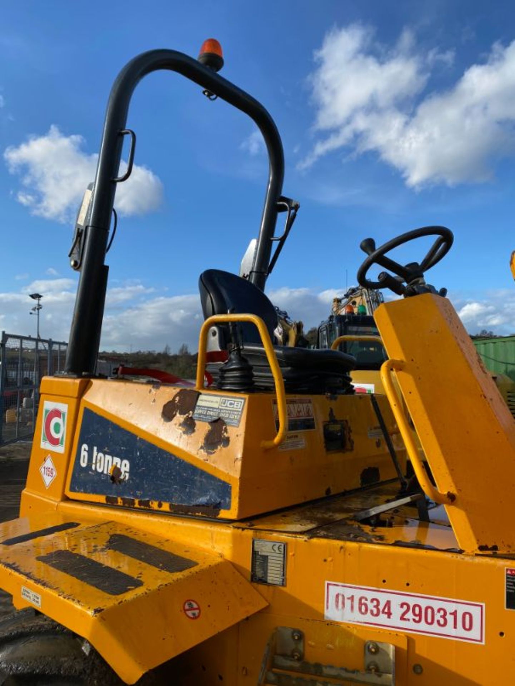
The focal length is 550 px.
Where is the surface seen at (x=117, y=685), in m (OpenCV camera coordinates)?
(-0.47, 1.15, 1.86)

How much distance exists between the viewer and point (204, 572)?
1.97 m

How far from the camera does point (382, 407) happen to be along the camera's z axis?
320cm

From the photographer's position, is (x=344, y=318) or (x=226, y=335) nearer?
(x=226, y=335)

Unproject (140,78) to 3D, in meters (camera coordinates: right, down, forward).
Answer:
(-0.66, -1.49, 3.12)

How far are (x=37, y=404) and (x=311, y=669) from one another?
11285 millimetres

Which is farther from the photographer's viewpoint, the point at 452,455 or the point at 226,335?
the point at 226,335

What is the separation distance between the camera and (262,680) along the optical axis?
1879mm

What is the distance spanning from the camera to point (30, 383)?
10875 millimetres

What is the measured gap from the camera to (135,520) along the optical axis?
2.38 m

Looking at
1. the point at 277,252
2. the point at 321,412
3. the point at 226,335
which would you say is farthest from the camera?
the point at 277,252

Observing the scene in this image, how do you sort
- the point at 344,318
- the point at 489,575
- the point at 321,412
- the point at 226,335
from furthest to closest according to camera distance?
the point at 344,318 → the point at 226,335 → the point at 321,412 → the point at 489,575

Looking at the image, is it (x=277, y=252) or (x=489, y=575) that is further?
(x=277, y=252)

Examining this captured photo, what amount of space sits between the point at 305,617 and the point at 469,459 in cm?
81

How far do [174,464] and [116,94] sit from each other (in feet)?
6.69

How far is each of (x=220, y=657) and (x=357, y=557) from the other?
2.19 feet

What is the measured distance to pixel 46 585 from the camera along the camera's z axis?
185cm

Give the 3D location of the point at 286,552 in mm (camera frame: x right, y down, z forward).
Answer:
(106, 755, 1997)

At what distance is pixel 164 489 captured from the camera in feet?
7.63

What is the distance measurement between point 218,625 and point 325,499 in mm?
852

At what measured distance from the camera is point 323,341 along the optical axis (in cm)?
1120

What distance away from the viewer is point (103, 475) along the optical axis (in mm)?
2549

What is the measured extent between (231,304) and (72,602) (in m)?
2.00
